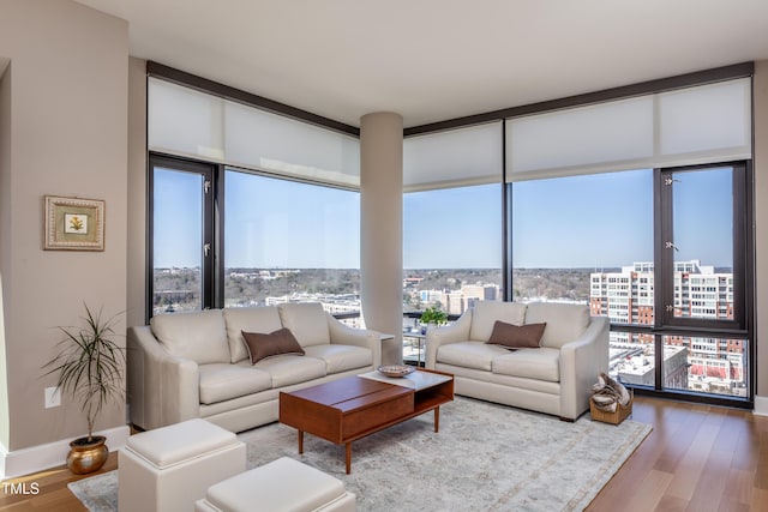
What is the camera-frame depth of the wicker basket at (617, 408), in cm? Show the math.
Opposite edges: (589, 407), (632, 407)
Physical size across the line of sight ≈ 35.2 cm
Size in the image = 632 − 589 = 43 px
Focal length ≈ 480 px
Depth = focal length × physical size ÷ size in the image = 480 × 35.2 ÷ 43 = 392.9 cm
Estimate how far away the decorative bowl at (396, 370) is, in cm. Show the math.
Opposite edges: (377, 370), (414, 370)
Physical size across the line of sight ≈ 29.5 cm
Size in the image = 414 − 377 = 37 px
Depth = focal length × physical size ÷ size in the image = 480 × 29.5 ÷ 37 = 382.7 cm
